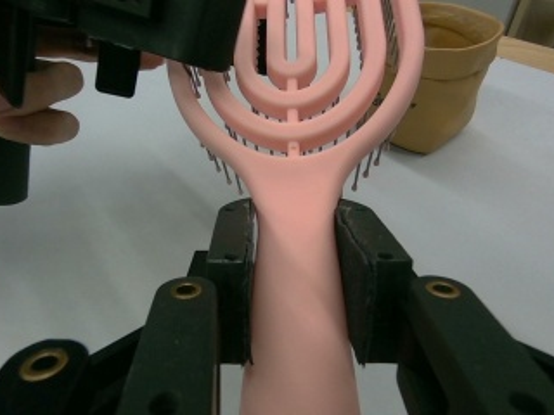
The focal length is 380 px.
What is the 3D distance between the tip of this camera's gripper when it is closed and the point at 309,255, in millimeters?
34

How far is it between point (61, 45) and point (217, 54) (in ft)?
0.401

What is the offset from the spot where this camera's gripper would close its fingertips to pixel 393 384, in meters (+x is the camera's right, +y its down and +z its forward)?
(0.047, 0.069, 0.054)

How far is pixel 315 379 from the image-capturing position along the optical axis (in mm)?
70

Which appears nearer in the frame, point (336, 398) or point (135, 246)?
point (336, 398)

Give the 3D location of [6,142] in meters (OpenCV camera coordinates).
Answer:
(-0.125, -0.030, 0.166)

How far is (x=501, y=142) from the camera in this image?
0.277 metres

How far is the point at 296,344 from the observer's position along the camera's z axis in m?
0.071

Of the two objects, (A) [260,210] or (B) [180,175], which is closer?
(A) [260,210]

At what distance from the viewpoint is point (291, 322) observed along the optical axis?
7.2 cm

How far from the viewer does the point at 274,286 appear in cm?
7.6

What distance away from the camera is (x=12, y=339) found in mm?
188

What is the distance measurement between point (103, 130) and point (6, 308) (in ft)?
0.557

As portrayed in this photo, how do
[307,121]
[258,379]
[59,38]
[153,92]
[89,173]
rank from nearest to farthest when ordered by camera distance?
[258,379] → [307,121] → [59,38] → [89,173] → [153,92]

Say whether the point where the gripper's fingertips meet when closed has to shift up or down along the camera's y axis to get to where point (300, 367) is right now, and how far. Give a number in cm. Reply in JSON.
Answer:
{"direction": "down", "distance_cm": 2.1}

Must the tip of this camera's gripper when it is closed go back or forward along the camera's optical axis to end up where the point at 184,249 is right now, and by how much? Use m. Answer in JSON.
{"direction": "forward", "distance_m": 0.111}

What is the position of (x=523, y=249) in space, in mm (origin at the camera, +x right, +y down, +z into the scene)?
(136, 23, 213)

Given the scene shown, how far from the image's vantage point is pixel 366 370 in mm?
172

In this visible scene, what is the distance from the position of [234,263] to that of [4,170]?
167 mm

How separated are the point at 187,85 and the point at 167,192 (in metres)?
0.172

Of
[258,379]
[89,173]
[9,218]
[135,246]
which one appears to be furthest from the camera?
[89,173]

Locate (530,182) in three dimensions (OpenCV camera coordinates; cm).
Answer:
(16.3, -1.6, 24.8)

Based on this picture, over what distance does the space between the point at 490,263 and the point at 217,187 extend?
172 millimetres

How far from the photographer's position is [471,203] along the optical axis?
0.238 m

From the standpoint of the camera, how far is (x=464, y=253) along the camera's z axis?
213mm

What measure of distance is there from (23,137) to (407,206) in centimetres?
21.2
